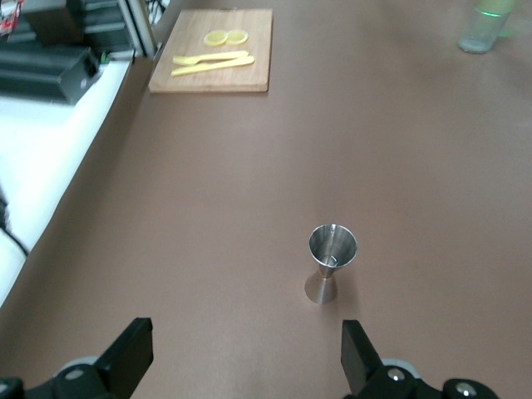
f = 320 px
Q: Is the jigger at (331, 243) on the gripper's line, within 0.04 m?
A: no
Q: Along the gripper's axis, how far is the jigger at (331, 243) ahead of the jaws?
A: around 191 mm
